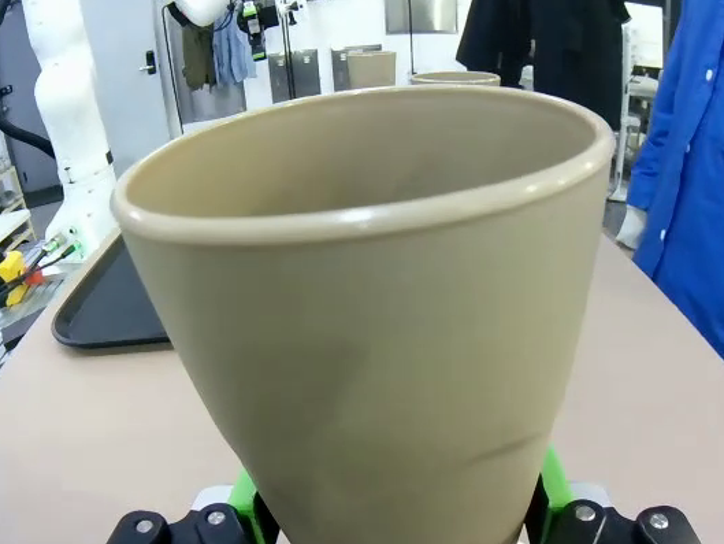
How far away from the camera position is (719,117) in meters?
0.413

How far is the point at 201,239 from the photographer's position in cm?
5.5

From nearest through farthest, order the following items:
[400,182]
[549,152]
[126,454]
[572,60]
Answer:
[549,152], [400,182], [126,454], [572,60]

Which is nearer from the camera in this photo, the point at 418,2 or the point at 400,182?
the point at 400,182

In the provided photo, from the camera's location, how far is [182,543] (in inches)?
3.51

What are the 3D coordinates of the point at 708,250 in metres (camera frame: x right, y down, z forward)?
(0.375, -0.030, 0.450)

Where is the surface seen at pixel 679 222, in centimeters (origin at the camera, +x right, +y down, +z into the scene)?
(36.0, -6.2, 48.6)

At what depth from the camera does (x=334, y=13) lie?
366.4cm

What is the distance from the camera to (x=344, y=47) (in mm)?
3811

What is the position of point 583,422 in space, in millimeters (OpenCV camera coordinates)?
(129, 87, 260)

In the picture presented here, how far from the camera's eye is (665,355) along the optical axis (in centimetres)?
30.0

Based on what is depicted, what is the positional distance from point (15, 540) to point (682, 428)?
40.2 cm

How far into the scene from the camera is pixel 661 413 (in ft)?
0.836

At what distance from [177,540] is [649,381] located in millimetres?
295

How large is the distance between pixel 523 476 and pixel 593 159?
0.196ft

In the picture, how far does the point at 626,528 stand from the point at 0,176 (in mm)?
3592

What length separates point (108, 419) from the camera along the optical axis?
300 millimetres

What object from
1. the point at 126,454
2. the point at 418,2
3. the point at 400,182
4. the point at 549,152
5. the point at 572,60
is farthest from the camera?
the point at 418,2

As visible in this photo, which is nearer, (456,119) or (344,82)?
(456,119)

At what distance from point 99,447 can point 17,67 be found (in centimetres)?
501.5

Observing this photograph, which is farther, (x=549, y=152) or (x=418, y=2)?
(x=418, y=2)

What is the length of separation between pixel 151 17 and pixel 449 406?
4.323 m

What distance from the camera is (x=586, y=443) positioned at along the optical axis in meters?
0.247
